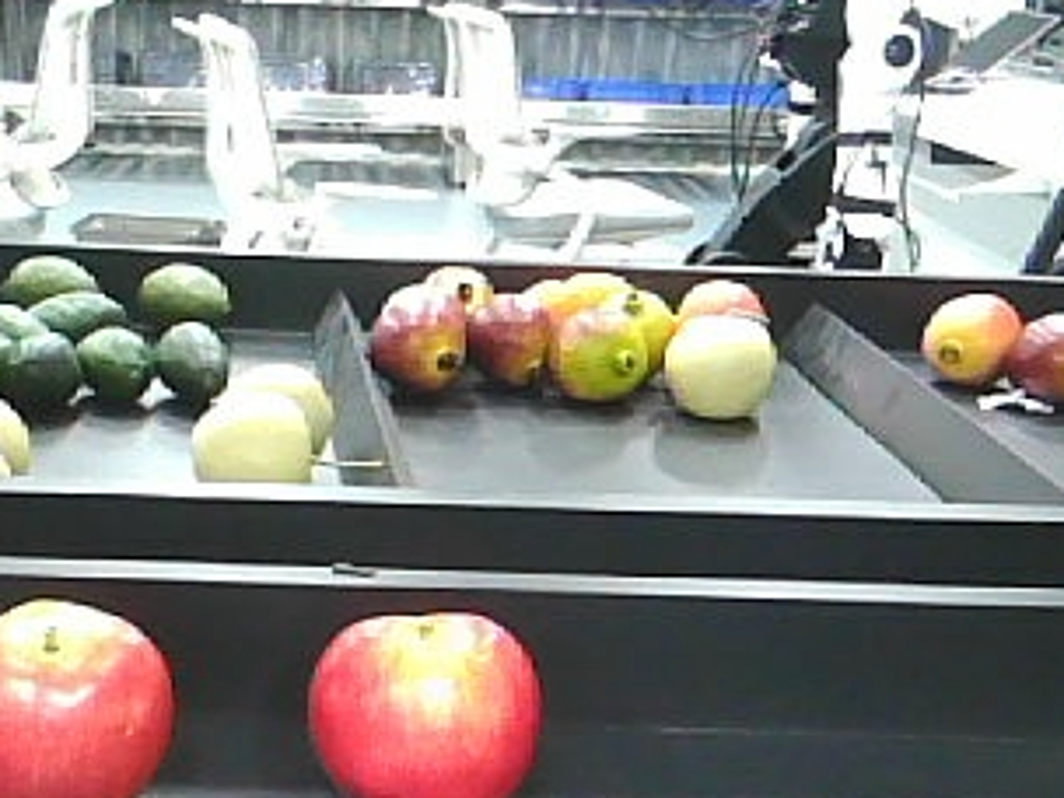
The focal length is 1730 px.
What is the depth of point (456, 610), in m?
0.814
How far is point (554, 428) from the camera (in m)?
1.306
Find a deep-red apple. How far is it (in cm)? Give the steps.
Position in the image: (425, 698)
Endpoints: (309, 724), (540, 724)
Apparent size = 540 - 309 = 231 px
Physical size: about 9.7 cm
Distance = focal length * physical size / apparent size = 1730 * 9.7 / 231 = 72.6 cm
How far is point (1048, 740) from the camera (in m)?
0.838
